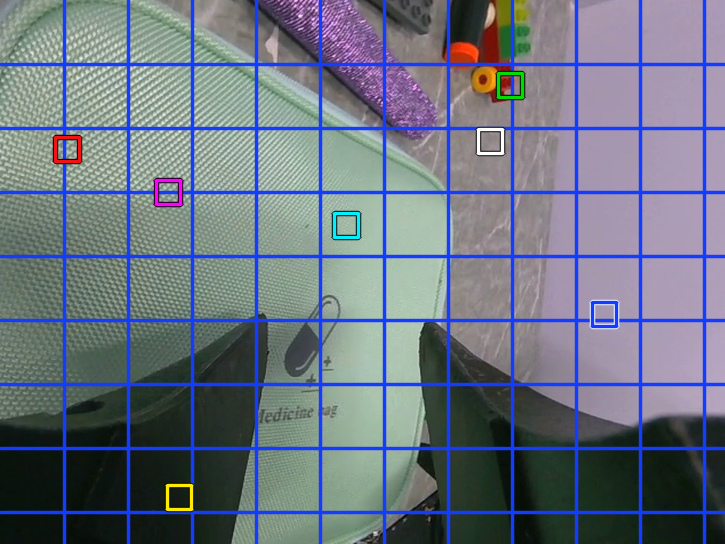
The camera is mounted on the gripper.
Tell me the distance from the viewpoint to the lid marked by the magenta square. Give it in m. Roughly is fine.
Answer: Around 0.15 m.
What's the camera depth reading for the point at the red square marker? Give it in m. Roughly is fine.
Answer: Around 0.12 m.
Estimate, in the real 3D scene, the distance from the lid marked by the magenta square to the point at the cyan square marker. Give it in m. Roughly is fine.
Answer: Around 0.09 m.
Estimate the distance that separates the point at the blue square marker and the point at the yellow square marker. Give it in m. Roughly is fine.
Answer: Around 0.79 m.
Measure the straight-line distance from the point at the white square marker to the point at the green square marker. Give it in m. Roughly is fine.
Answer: Around 0.07 m.
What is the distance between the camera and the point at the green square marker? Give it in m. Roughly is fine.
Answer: Around 0.50 m.
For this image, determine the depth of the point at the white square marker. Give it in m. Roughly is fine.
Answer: Around 0.55 m.
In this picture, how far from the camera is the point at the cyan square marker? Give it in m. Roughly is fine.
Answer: Around 0.21 m.
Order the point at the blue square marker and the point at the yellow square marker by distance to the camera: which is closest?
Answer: The point at the yellow square marker.
